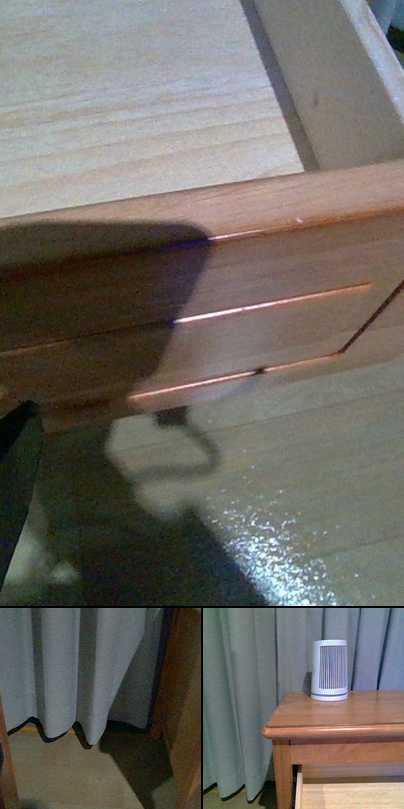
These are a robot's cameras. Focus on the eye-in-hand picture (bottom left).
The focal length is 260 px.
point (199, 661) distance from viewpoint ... 0.489 metres
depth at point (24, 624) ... 0.675 metres
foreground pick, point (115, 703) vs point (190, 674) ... point (190, 674)
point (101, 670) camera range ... 0.704 metres
